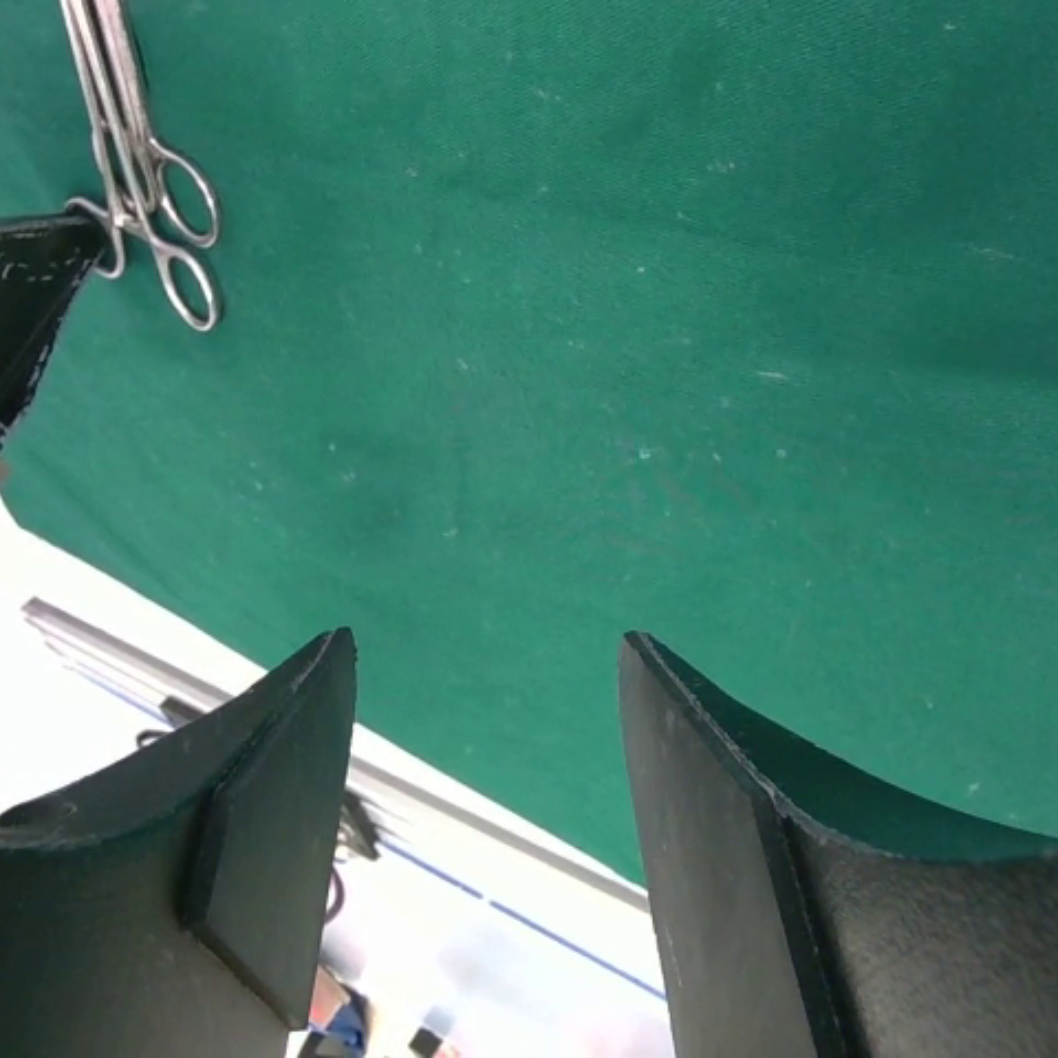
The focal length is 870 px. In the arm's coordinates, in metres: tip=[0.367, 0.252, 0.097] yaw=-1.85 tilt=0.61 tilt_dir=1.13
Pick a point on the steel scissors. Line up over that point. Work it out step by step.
Steel scissors: at (120, 214)
Where the gripper would land: (696, 405)
Error right in the picture ≈ -0.197 m
Error up in the picture ≈ -0.001 m
Picture right, in the arm's axes = (cos(yaw), sin(yaw)) = (cos(-1.85), sin(-1.85)) = (-0.276, -0.961)
Picture up, in the arm's axes = (-sin(yaw), cos(yaw)) = (0.961, -0.276)
Move = error right * picture right + error up * picture up = -0.197 * (-0.276, -0.961) + (-0.001) * (0.961, -0.276) = (0.053, 0.190) m
Target = tip + move = (0.367, 0.252) + (0.053, 0.190) = (0.420, 0.442) m
Length of the move = sqrt(0.053^2 + 0.190^2) = 0.197 m
Lined up before moving (within 0.02 m)? 0.197 >= 0.02, so no
